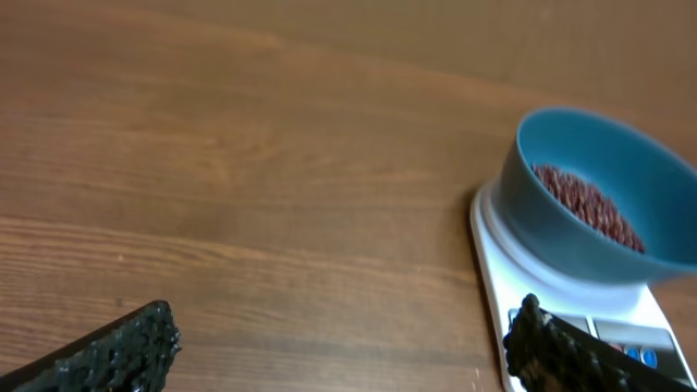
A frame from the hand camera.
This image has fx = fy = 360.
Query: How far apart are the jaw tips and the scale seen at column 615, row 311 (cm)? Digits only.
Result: 29.7
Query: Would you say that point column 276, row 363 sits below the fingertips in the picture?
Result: yes
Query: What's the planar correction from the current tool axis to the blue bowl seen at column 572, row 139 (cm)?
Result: right by 21.7, down by 2.9
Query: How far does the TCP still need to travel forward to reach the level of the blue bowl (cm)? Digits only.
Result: 26.2
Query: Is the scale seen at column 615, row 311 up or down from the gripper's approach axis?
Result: down
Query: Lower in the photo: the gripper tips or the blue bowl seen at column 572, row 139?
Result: the gripper tips
